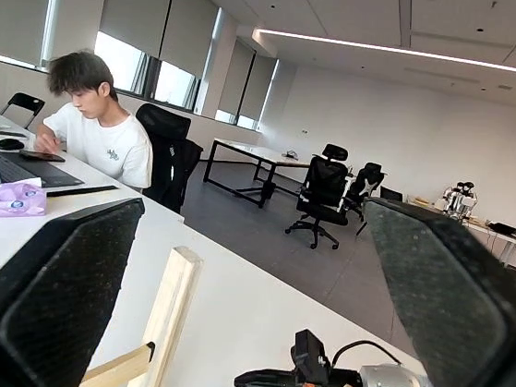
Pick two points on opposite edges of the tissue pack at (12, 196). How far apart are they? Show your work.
Actual size ≈ 7.9 cm
Edges: (11, 183), (14, 216)
Apparent size = √((14 - 11)² + (216 - 183)²) = 33 px
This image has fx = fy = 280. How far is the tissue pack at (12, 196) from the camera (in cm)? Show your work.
Distance from the camera = focal length · actual size / apparent size = 280 · 7.9 / 33 = 67.0 cm
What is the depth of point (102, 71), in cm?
107.9
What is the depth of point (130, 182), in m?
1.210
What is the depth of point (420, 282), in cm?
6.6
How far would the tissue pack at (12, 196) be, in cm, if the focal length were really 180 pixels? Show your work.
Distance from the camera = focal length · actual size / apparent size = 180 · 7.9 / 33 = 43.1 cm
